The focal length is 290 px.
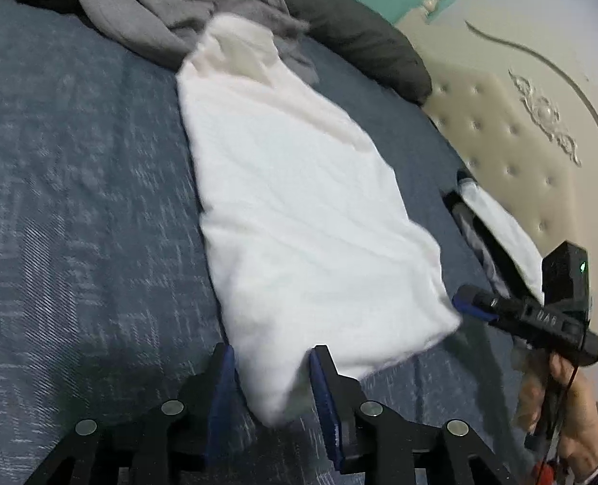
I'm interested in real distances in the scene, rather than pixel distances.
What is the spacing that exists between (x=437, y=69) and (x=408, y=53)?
0.20 m

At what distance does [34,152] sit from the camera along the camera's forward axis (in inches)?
4.19

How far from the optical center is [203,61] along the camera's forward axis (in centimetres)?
21.3

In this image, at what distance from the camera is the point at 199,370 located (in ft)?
0.40

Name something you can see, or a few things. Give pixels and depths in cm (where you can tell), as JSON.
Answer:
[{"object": "dark blue bedspread", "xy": [31, 196], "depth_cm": 9.8}, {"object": "crumpled grey garment", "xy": [155, 10]}, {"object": "cream padded headboard", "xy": [523, 139]}, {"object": "dark quilt", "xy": [365, 44], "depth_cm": 69.1}, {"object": "white folded garment", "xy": [299, 216], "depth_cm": 19.4}]

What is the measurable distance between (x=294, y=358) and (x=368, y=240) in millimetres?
127

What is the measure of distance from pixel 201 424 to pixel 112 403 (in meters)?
0.06

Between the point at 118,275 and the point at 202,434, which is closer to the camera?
the point at 202,434

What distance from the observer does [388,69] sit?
0.78 metres

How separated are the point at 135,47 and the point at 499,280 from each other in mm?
611

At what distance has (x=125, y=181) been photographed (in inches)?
5.53

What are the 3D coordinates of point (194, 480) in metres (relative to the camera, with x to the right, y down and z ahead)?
(-0.043, 0.104, 0.090)

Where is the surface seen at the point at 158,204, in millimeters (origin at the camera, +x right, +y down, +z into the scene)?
(-77, -23, 149)

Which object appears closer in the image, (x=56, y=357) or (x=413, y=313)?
(x=56, y=357)

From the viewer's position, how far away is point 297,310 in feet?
0.45

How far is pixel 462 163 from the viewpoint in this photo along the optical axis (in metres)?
0.84

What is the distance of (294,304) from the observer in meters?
0.14

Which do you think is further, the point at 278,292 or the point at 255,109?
the point at 255,109
